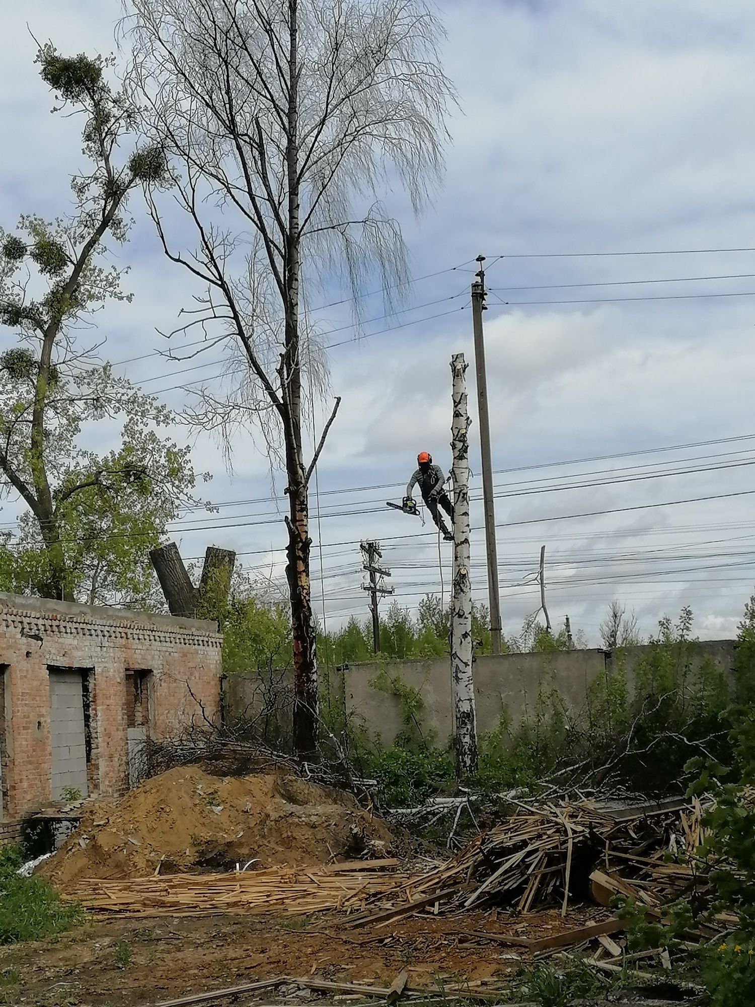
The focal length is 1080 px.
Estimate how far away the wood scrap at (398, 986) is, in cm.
670.7
